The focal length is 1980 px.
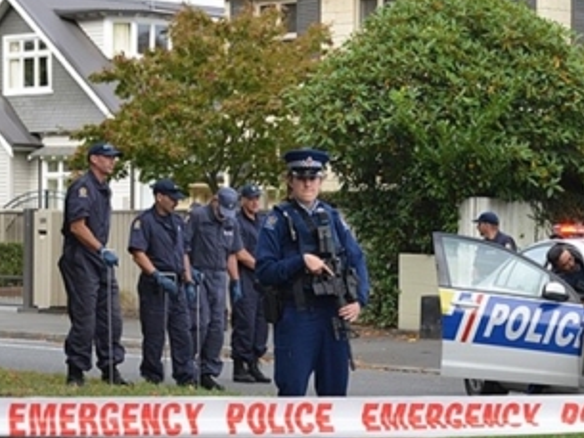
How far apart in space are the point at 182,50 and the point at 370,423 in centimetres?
2450

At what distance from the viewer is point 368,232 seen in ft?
91.6

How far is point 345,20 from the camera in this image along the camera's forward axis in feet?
144

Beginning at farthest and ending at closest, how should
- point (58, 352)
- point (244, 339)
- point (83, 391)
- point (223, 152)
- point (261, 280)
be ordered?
point (223, 152)
point (58, 352)
point (244, 339)
point (83, 391)
point (261, 280)

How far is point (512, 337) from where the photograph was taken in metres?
15.3

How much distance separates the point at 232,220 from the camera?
17671mm

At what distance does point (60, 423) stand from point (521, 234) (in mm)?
18008

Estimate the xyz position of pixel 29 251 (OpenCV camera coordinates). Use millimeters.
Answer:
(-4368, 543, 33233)

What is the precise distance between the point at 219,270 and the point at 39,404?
7938 millimetres

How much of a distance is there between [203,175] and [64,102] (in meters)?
19.6

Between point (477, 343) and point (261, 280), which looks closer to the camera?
point (261, 280)

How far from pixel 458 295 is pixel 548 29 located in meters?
12.0

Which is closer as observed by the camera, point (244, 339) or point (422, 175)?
point (244, 339)

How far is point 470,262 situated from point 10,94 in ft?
129

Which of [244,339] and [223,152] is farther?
[223,152]

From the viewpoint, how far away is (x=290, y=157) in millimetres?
10715

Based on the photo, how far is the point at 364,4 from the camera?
144ft

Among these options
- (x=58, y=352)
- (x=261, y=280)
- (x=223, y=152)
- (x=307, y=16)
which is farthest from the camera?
(x=307, y=16)

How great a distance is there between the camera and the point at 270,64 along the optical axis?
3394cm

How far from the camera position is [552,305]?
1528 centimetres

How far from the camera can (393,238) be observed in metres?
27.7

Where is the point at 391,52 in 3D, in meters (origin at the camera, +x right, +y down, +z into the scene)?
(1.34, -2.25, 26.80)

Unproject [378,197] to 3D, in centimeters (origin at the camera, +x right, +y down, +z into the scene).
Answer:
(121, -30, 2793)
